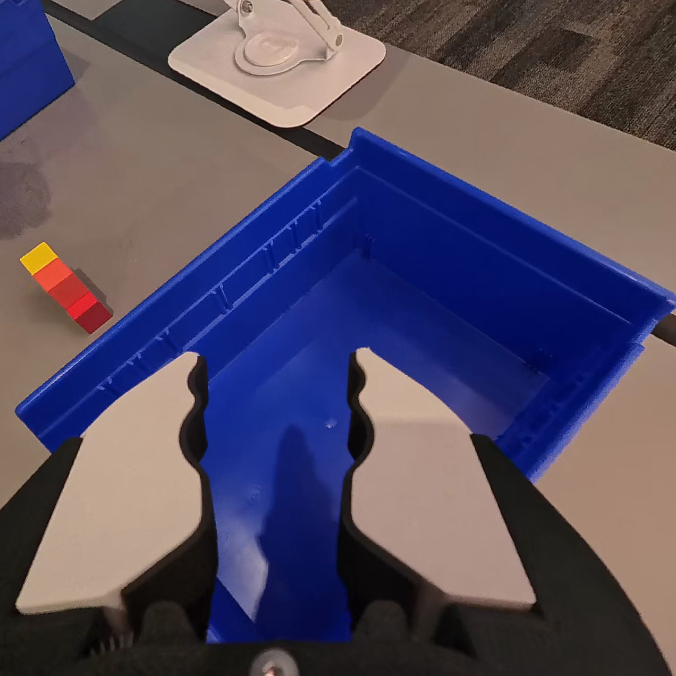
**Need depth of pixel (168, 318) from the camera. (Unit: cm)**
26.0 cm.

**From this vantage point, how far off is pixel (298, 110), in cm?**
47.5 cm.

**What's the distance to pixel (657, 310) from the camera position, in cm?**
24.3 cm.

